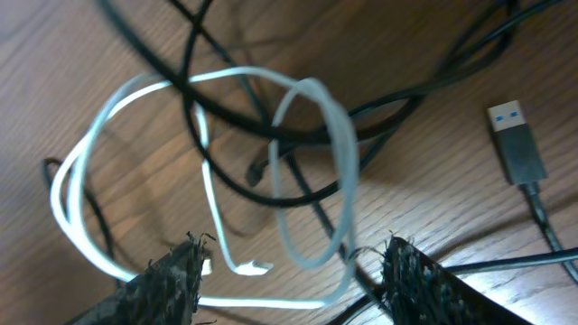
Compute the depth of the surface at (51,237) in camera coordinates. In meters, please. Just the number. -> 0.264
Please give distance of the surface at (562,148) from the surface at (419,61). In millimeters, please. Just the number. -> 78
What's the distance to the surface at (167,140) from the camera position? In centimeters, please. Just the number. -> 21.8
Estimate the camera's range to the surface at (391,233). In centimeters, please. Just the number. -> 16.4
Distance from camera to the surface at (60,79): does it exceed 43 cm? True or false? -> False.
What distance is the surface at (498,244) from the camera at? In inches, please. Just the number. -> 5.8
